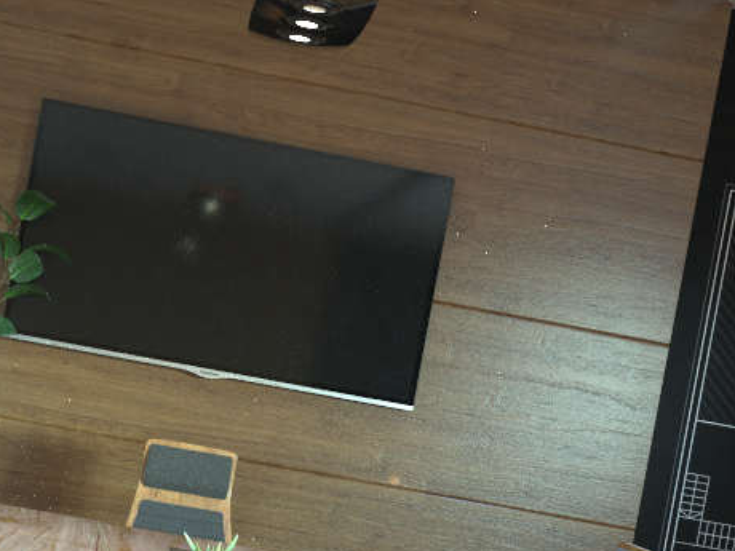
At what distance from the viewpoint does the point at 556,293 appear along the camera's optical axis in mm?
7142

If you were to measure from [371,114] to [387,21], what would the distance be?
460 millimetres

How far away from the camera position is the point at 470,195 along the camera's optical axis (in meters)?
7.10

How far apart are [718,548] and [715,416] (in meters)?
0.68

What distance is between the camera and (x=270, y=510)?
22.5 feet

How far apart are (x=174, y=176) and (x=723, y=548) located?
11.0 ft

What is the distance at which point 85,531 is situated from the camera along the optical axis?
497 cm

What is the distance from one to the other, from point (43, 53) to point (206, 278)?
134cm

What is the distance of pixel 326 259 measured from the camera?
6899 mm

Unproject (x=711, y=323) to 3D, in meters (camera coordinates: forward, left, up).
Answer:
(7.36, -1.73, -0.25)

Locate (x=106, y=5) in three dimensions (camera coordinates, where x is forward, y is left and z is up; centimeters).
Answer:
(687, 126, 130)

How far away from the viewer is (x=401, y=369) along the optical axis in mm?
6932

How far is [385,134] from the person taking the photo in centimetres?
705

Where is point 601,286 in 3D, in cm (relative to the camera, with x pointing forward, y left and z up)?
(718, -115, -6)

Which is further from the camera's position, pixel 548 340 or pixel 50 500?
pixel 548 340

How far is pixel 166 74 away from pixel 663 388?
2944 millimetres

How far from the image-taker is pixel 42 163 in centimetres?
670

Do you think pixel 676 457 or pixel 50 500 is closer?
pixel 50 500

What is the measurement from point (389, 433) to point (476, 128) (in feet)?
5.13

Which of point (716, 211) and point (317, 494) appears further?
point (716, 211)

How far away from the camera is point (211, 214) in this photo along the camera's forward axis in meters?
6.82
